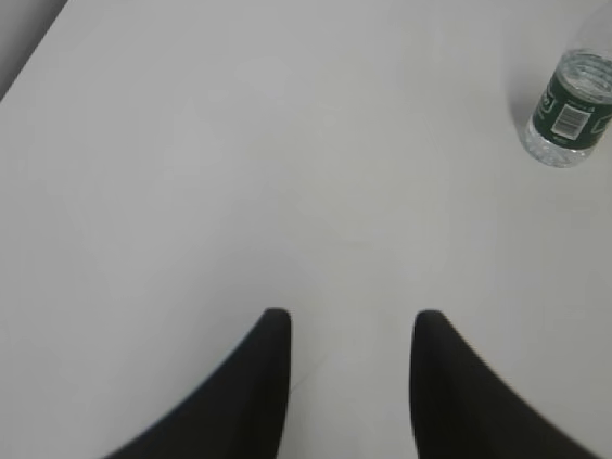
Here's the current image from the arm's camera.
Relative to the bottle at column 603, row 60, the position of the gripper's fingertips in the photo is lower.
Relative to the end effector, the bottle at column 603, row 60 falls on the right.
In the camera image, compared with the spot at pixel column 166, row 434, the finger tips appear higher.
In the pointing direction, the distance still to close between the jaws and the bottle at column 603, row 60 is 0.305 meters.
